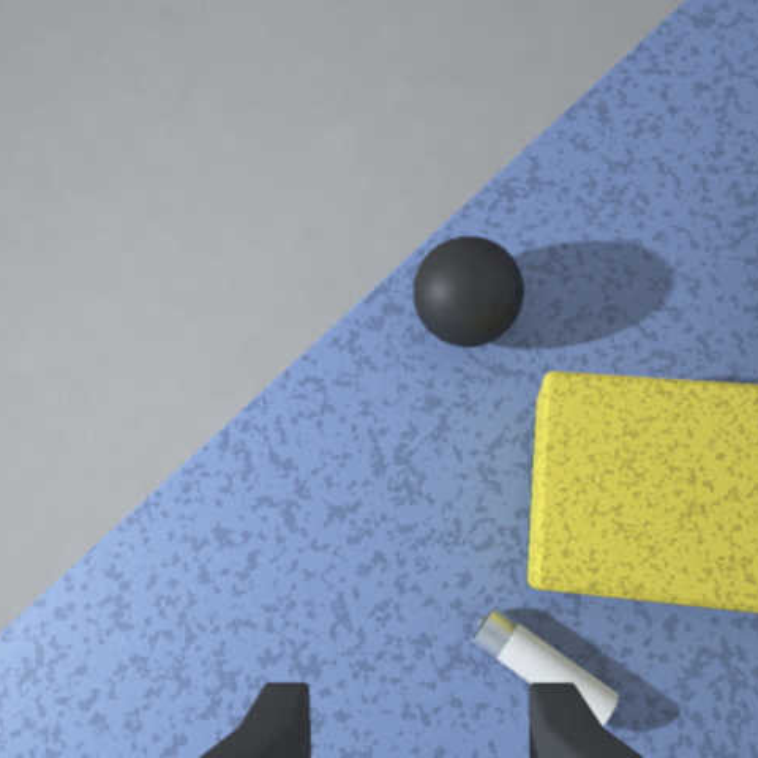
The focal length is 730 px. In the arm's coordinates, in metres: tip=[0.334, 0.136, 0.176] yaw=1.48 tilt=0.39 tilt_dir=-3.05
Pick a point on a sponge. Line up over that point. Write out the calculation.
Sponge: at (720, 498)
Going straight down, the gripper lands at: (442, 666)
Gap right in the image: about 0.091 m
Gap up in the image: about 0.055 m
Image right, in the arm's axes = (cos(yaw), sin(yaw)) = (cos(1.48), sin(1.48)) = (0.091, 0.996)
Image up, in the arm's axes = (-sin(yaw), cos(yaw)) = (-0.996, 0.091)
Move = gap right * image right + gap up * image up = 0.091 * (0.091, 0.996) + 0.055 * (-0.996, 0.091) = (-0.046, 0.096) m
Goal = tip + move = (0.334, 0.136) + (-0.046, 0.096) = (0.288, 0.232) m
Length of the move = sqrt((-0.046)^2 + 0.096^2) = 0.106 m
Lined up before moving (within 0.02 m)? 0.106 >= 0.02, so no
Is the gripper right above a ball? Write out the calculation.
Ball: at (468, 291)
Going straight down, the gripper lands at: (442, 666)
Gap right in the image: about 0.014 m
Gap up in the image: about 0.129 m
Image right, in the arm's axes = (cos(yaw), sin(yaw)) = (cos(1.48), sin(1.48)) = (0.091, 0.996)
Image up, in the arm's axes = (-sin(yaw), cos(yaw)) = (-0.996, 0.091)
Move = gap right * image right + gap up * image up = 0.014 * (0.091, 0.996) + 0.129 * (-0.996, 0.091) = (-0.127, 0.026) m
Goal = tip + move = (0.334, 0.136) + (-0.127, 0.026) = (0.207, 0.162) m
Length of the move = sqrt((-0.127)^2 + 0.026^2) = 0.130 m
Lined up (within 0.02 m)? 0.130 >= 0.02, so no
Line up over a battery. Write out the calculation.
Battery: at (540, 660)
Going straight down, the gripper lands at: (442, 666)
Gap right in the image: about 0.034 m
Gap up in the image: about 0.003 m
Image right, in the arm's axes = (cos(yaw), sin(yaw)) = (cos(1.48), sin(1.48)) = (0.091, 0.996)
Image up, in the arm's axes = (-sin(yaw), cos(yaw)) = (-0.996, 0.091)
Move = gap right * image right + gap up * image up = 0.034 * (0.091, 0.996) + 0.003 * (-0.996, 0.091) = (0.000, 0.034) m
Goal = tip + move = (0.334, 0.136) + (0.000, 0.034) = (0.334, 0.170) m
Length of the move = sqrt(0.000^2 + 0.034^2) = 0.034 m
Lined up before moving (within 0.02 m)? 0.034 >= 0.02, so no
